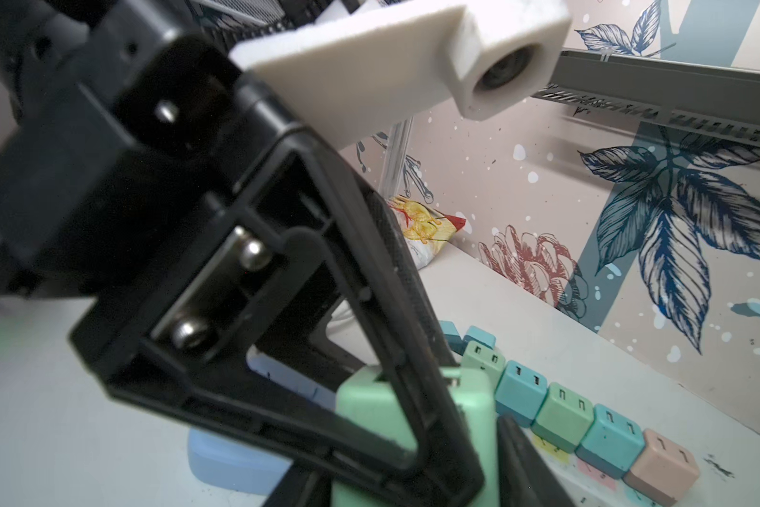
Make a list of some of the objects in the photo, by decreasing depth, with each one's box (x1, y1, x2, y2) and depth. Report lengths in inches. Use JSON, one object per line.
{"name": "teal plastic block", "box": [463, 326, 496, 349], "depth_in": 17.4}
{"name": "teal plastic block", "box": [495, 361, 548, 427], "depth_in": 12.0}
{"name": "teal plastic block", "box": [531, 382, 594, 453], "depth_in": 11.5}
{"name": "teal plastic block", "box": [576, 404, 645, 474], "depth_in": 11.0}

